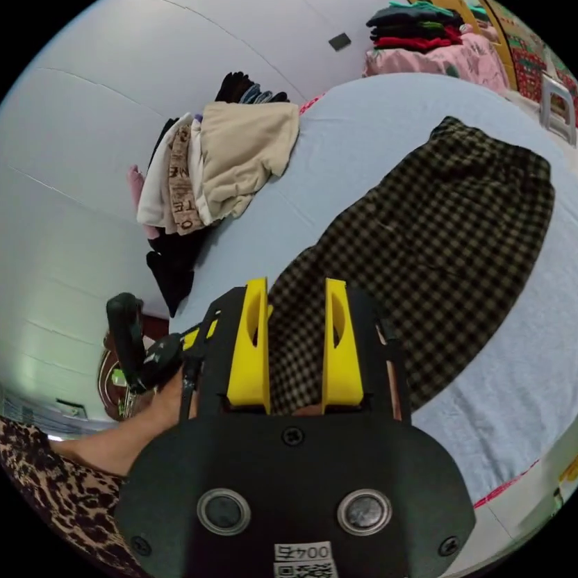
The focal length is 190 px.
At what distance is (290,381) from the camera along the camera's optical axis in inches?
13.70

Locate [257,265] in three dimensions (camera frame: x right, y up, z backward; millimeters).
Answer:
(-94, 71, -568)

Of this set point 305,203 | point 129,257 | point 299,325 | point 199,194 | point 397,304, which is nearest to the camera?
point 397,304

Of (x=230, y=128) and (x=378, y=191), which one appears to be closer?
(x=378, y=191)

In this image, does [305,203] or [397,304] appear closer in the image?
[397,304]

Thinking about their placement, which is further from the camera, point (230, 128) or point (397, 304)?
point (230, 128)

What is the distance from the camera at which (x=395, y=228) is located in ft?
0.941

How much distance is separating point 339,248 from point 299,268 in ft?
0.300

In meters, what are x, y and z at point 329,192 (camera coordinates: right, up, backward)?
(0.102, 0.246, -0.454)

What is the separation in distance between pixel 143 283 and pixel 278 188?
148.5cm

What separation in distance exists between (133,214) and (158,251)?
1.899ft

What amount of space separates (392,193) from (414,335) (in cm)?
23.0

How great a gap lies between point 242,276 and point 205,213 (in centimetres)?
35.4

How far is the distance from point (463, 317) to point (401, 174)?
242 millimetres

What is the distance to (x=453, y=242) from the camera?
0.219 m

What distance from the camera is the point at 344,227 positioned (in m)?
0.331

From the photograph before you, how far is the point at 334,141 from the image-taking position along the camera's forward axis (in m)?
0.512

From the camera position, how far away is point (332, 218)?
1.385 ft

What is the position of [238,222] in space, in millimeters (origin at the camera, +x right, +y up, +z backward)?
(-209, 273, -761)

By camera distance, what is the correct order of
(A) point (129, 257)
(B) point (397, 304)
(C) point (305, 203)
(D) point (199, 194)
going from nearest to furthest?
(B) point (397, 304) < (C) point (305, 203) < (D) point (199, 194) < (A) point (129, 257)

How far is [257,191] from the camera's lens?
0.738 metres

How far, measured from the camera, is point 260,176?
2.285ft

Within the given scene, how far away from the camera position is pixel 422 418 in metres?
0.196
